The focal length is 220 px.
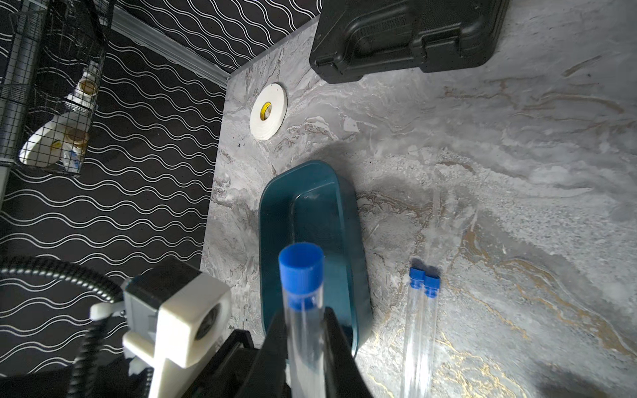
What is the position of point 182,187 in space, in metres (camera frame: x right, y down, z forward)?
(-0.380, -0.022, 0.673)

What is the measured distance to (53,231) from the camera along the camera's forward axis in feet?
1.59

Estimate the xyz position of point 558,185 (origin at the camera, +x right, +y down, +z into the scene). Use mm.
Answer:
(220, -8, 196)

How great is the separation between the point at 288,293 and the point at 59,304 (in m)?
0.71

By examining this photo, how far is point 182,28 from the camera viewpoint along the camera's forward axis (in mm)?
573

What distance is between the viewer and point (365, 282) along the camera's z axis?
0.28 meters

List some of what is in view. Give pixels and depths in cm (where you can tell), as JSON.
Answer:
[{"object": "teal tray", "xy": [310, 213], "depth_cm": 38.1}, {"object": "blue cap", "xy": [300, 266]}, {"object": "capped test tube", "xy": [305, 345], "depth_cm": 8.0}]

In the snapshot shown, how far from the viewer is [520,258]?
0.673ft

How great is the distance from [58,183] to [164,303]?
61.5 centimetres

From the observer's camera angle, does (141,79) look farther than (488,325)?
Yes

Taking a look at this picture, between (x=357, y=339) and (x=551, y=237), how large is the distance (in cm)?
19.9

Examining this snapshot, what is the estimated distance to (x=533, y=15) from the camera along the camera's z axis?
0.22 m

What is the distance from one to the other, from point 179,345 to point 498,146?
1.006 ft

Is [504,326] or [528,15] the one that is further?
[528,15]

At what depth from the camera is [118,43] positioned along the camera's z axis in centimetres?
56.2

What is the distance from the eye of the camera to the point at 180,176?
66.9 centimetres

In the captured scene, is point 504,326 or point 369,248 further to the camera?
point 369,248

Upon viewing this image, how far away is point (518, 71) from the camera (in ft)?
0.74
